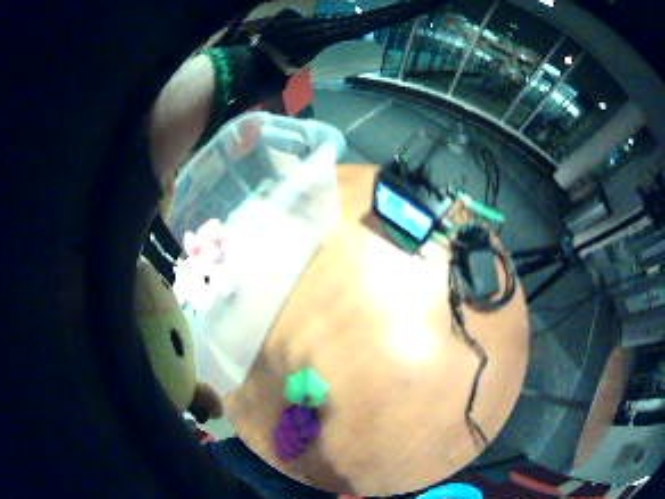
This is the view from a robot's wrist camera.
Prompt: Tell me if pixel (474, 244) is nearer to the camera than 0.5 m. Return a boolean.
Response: true

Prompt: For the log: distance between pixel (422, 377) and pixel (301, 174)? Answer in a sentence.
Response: It's about 0.340 m.

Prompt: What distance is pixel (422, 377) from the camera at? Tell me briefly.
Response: Somewhere near 0.237 m.

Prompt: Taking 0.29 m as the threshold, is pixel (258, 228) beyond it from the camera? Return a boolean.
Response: false

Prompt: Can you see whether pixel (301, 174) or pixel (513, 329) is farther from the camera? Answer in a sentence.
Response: Pixel (513, 329) is the more distant one.

